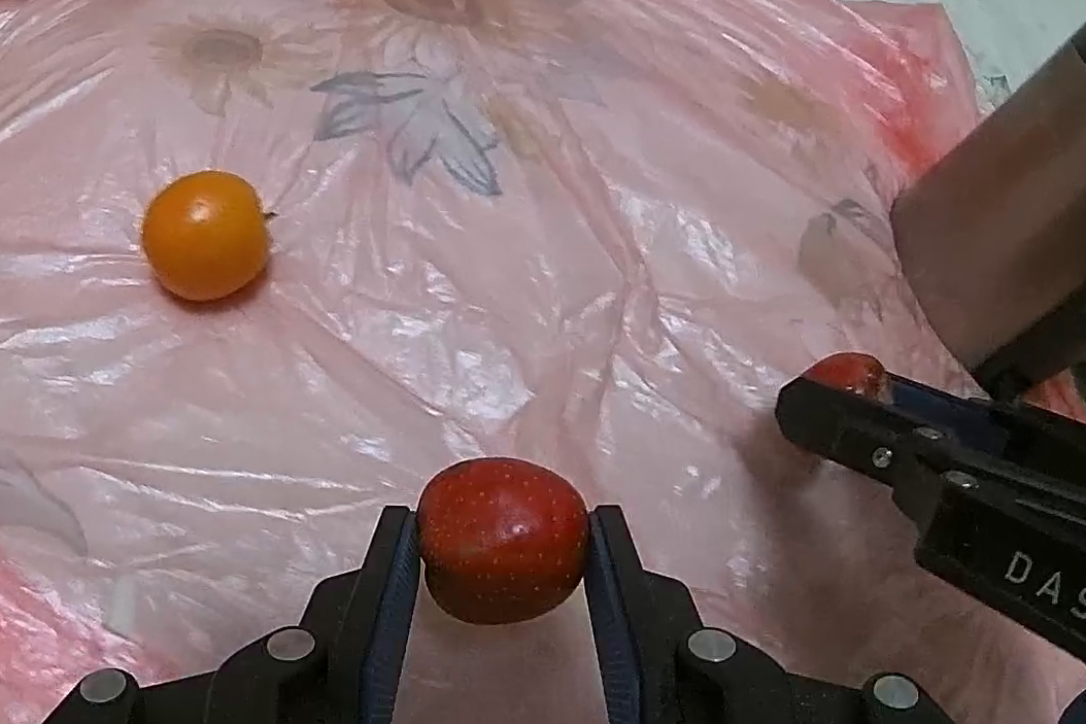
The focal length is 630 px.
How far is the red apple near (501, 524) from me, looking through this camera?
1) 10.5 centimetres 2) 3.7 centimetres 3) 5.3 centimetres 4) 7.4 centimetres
1) 10.5 centimetres
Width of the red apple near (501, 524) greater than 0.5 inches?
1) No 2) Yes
2) Yes
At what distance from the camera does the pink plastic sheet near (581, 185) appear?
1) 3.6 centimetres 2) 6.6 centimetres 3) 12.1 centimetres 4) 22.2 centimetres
4) 22.2 centimetres
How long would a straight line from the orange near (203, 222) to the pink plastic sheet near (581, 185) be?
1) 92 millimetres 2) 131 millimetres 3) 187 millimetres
2) 131 millimetres
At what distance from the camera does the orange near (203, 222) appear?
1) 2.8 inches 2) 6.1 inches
2) 6.1 inches
